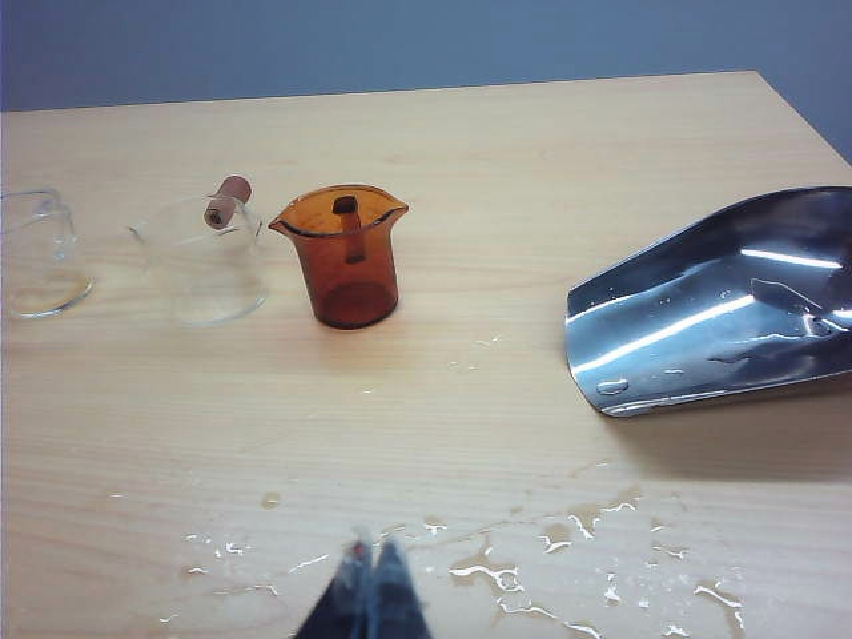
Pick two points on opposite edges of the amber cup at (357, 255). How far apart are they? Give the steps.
Actual size ≈ 7.6 cm
Opposite edges: (324, 190), (388, 313)
Size in pixels = √((388 - 324)² + (313 - 190)²) = 139 px
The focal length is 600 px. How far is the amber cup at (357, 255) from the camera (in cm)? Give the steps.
Distance from the camera = focal length · actual size / size in pixels = 600 · 7.6 / 139 = 32.8 cm
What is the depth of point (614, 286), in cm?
29.9
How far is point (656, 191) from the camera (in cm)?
43.1
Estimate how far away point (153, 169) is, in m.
0.550
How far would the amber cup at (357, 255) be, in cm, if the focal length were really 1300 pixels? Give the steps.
Distance from the camera = focal length · actual size / size in pixels = 1300 · 7.6 / 139 = 71.1 cm
